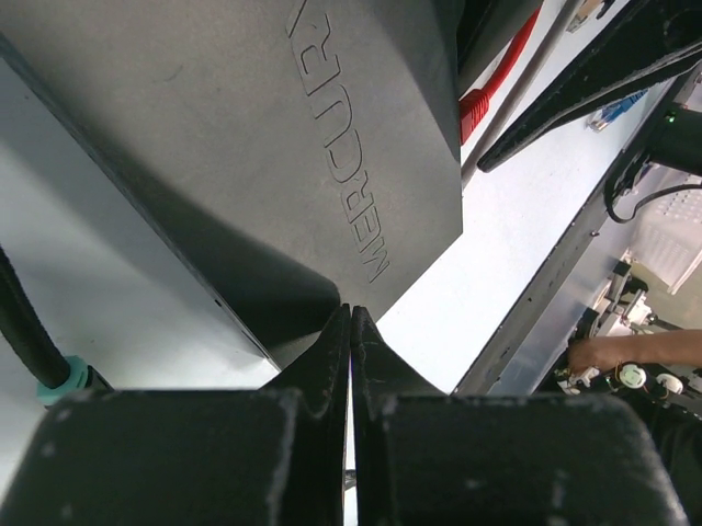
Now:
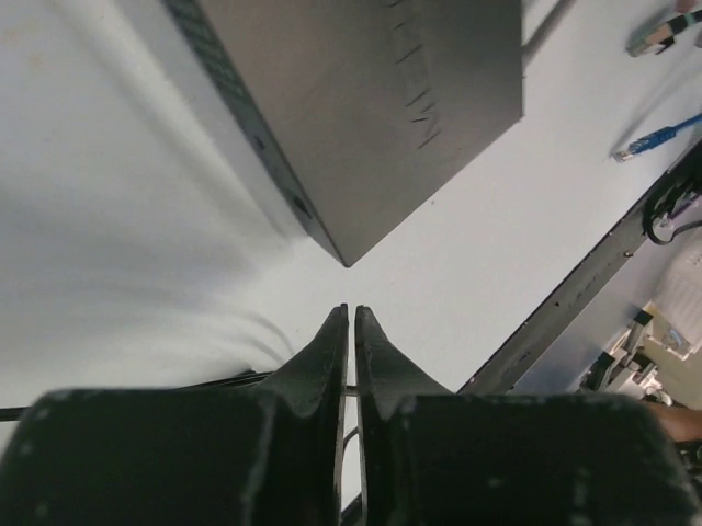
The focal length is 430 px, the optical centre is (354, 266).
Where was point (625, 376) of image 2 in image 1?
[613, 320]
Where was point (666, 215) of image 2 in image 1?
[626, 190]
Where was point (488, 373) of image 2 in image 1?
[474, 373]
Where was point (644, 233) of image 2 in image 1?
[607, 211]
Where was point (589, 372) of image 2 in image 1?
[576, 328]
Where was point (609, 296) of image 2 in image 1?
[583, 268]
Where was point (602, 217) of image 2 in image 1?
[562, 215]
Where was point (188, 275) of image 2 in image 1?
hidden
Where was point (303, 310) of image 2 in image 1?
hidden
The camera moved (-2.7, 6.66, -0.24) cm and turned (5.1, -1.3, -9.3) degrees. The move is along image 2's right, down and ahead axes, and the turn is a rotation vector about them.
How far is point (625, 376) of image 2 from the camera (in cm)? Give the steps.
In image 1: (613, 320)
Lens distortion: small
Corrected for the turn = (613, 320) rotated by (-5.1, 1.3, 9.3) degrees = (616, 404)
Parallax in y = 404 - 376 = 28 px
Pixels from centre = 404 - 266 = 138 px
Depth = (focal length × move down - pixels from centre × move ahead) / parallax = (430 × 6.66 - 138 × (-0.24)) / 28 = (2863.8 - (-33.12)) / 28 = 2896.92 / 28 = 103.5 cm
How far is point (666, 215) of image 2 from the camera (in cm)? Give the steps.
In image 1: (626, 190)
Lens distortion: small
Corrected for the turn = (626, 190) rotated by (-5.1, 1.3, 9.3) degrees = (644, 274)
Parallax in y = 274 - 215 = 59 px
Pixels from centre = 274 - 266 = 8 px
Depth = (focal length × move down - pixels from centre × move ahead) / parallax = (430 × 6.66 - 8 × (-0.24)) / 59 = (2863.8 - (-1.92)) / 59 = 2865.72 / 59 = 48.6 cm
